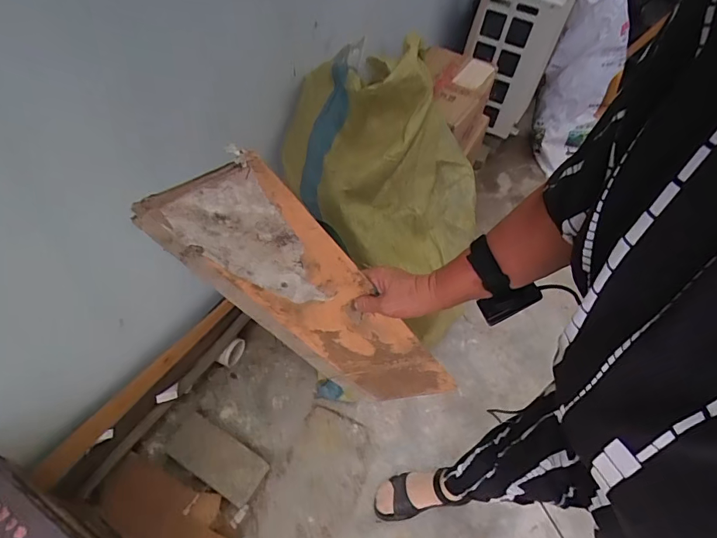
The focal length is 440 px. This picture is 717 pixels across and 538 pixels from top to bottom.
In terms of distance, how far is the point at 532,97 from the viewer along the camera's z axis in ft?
7.037

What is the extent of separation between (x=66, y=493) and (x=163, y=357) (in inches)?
14.06

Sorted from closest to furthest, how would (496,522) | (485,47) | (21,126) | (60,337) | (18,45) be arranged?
1. (18,45)
2. (21,126)
3. (60,337)
4. (496,522)
5. (485,47)

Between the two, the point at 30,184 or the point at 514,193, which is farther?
the point at 514,193

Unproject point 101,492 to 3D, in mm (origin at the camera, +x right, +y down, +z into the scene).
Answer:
(-611, 530, 1039)

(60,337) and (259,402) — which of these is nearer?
(60,337)

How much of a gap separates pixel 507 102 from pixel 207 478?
194.1cm

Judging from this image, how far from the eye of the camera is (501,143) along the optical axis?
2196 mm

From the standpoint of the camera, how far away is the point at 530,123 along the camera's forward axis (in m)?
2.223

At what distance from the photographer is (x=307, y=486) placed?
1.095 meters

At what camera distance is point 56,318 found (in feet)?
2.590

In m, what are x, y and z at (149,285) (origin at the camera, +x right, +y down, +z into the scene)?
(-0.426, 0.034, 0.891)

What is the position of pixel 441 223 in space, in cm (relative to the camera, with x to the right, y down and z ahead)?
(18.4, -10.1, 96.7)

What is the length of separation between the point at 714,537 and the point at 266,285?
461 mm

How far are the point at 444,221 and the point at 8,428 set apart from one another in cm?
94.4

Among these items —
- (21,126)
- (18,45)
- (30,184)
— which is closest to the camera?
(18,45)

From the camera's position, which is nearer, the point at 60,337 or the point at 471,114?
the point at 60,337

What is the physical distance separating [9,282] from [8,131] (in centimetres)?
28.3

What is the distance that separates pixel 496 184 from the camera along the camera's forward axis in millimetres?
2104

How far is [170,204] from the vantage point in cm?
45.6

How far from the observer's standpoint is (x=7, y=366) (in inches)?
30.35

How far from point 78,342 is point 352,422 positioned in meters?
0.704

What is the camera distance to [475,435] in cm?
121.1
